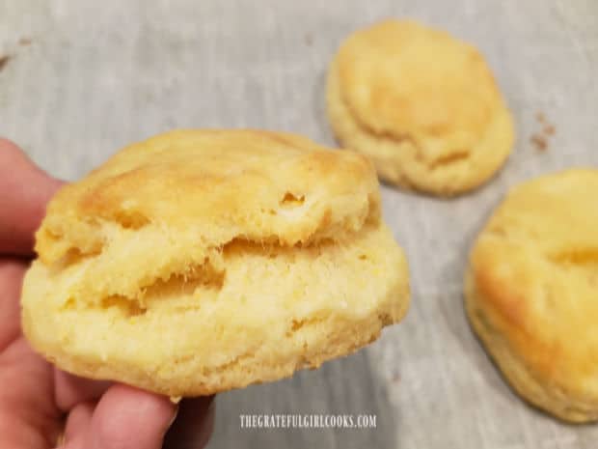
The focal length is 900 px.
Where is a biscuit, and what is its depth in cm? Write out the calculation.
Position in the image: (213, 264)
Edges: (22, 293), (393, 238)
Apparent size = √((393 − 22)² + (293 − 238)²) = 375 px
Real size ≈ 6.4 cm
Distance from the camera = focal length × real size ÷ apparent size = 900 × 6.4 ÷ 375 = 15.4 cm
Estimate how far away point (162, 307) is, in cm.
15.5
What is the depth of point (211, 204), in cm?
15.0
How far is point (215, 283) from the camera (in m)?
0.156
